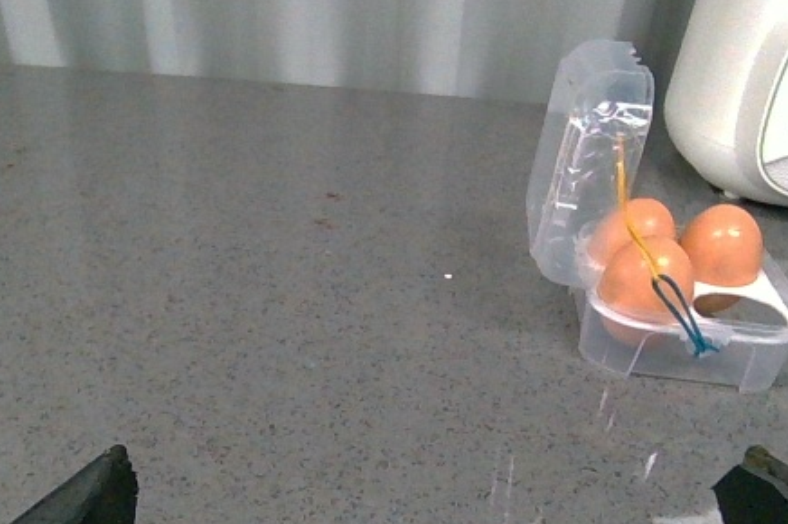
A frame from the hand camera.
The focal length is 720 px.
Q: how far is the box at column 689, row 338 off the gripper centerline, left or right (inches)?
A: Right: 5.4 inches
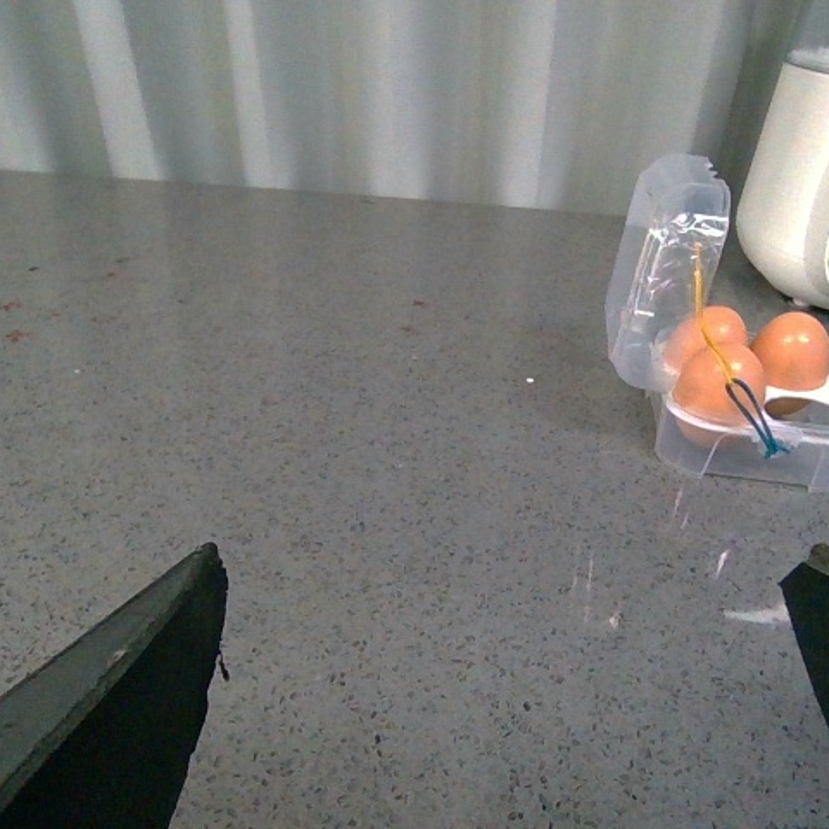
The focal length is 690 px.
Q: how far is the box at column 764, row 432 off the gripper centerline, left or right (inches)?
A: Right: 5.5 inches
